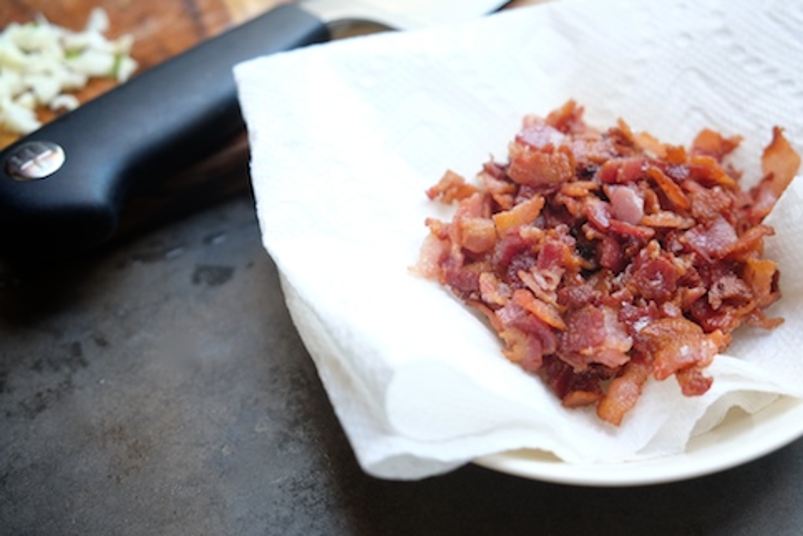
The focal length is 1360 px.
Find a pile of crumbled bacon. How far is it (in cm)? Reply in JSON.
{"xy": [611, 254], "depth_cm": 45.2}
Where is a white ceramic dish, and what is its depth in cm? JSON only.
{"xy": [707, 445], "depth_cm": 41.8}
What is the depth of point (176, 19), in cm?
59.9
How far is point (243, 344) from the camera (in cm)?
49.6
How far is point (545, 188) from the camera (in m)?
0.469
